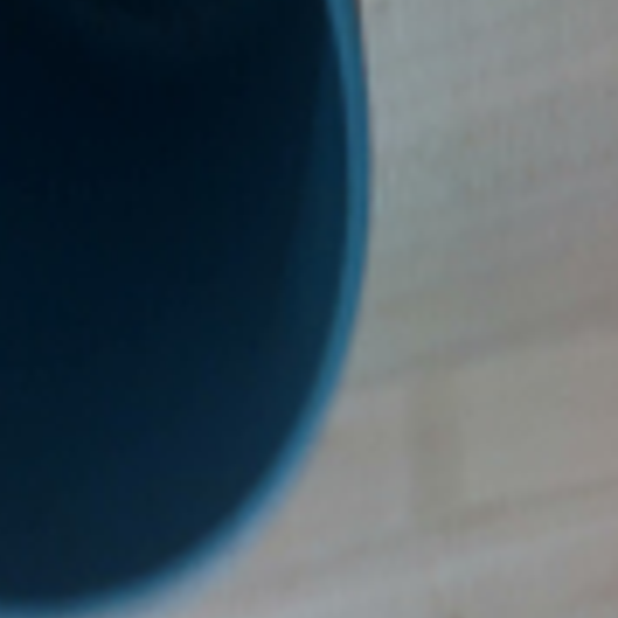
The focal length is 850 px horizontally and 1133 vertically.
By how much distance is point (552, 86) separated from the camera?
0.580 feet

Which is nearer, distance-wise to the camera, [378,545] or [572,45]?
[572,45]

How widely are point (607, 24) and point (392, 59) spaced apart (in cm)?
4.4

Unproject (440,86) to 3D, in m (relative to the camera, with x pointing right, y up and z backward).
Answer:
(0.027, 0.035, -0.177)

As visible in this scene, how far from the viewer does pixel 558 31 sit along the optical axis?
0.17 meters

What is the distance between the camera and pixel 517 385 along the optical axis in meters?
0.21

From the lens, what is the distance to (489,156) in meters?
0.18

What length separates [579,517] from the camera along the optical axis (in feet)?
0.76

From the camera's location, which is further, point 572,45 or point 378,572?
point 378,572

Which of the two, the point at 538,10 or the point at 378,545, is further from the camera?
the point at 378,545

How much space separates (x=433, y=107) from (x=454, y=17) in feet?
0.05

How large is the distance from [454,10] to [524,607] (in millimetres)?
136

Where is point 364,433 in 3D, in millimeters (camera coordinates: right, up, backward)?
(14, -24, -218)

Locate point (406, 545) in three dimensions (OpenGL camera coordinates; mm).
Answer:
(27, -49, -235)

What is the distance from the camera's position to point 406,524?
23.2 cm

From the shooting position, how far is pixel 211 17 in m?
0.16

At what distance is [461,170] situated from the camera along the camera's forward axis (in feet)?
0.61

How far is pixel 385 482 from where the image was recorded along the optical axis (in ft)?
0.74

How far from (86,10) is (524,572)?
0.525 ft

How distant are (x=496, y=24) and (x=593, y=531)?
4.51 inches

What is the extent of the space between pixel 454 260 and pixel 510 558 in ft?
0.25
